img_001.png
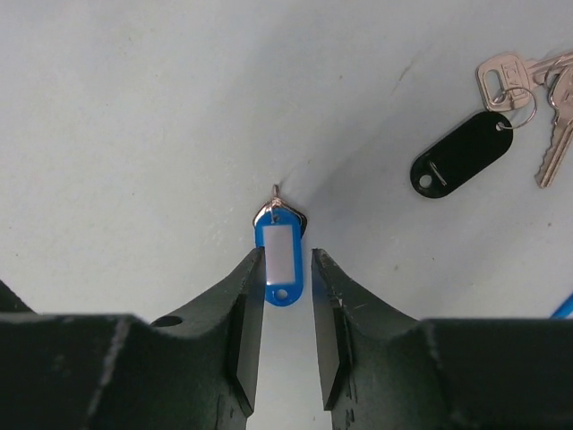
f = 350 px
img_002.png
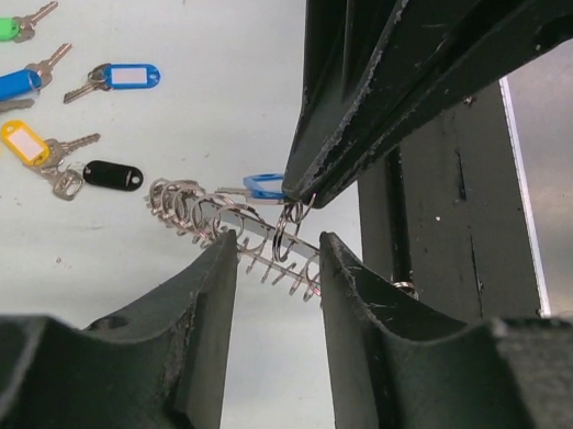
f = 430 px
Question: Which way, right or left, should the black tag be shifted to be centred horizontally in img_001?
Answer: left

